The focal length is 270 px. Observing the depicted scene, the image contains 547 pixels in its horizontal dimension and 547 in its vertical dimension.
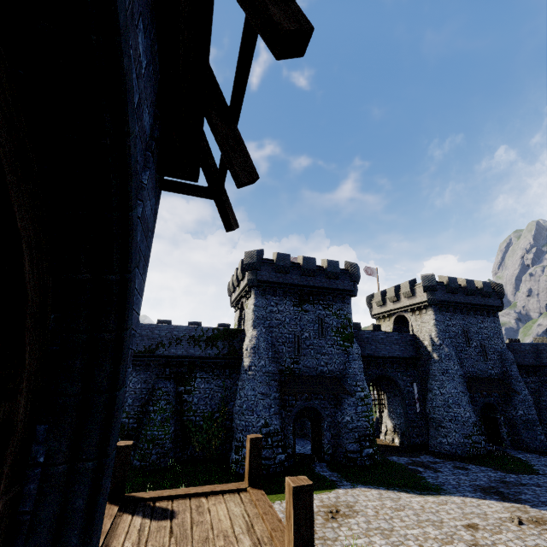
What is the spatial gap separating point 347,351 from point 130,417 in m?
18.7

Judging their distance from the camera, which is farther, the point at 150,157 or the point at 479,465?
the point at 479,465

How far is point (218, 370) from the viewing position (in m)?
24.2

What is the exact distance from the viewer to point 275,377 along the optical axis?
22078 millimetres

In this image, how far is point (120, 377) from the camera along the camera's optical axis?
151 cm

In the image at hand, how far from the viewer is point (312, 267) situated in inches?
1003

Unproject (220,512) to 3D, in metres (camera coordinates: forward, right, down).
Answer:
(5.50, -1.07, 4.80)

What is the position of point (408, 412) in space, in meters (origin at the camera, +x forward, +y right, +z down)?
(28.61, 14.17, 14.53)

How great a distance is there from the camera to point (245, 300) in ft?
87.4

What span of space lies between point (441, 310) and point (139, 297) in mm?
33321

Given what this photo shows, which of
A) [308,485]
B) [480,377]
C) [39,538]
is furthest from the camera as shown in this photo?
[480,377]

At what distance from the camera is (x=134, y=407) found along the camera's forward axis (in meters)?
21.5

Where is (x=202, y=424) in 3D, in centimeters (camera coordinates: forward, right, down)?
(2252, -580, 1242)

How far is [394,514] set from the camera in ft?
43.7

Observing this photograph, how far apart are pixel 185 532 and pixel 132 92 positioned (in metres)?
6.53

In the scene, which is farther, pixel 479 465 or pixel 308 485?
pixel 479 465

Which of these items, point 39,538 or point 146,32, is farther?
point 146,32

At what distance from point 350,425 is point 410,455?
7037 millimetres

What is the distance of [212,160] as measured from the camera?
3.48m

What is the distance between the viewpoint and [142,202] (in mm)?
2566

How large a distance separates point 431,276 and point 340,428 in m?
18.6

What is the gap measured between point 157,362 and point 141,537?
19981mm

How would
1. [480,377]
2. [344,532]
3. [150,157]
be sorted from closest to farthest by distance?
[150,157] < [344,532] < [480,377]
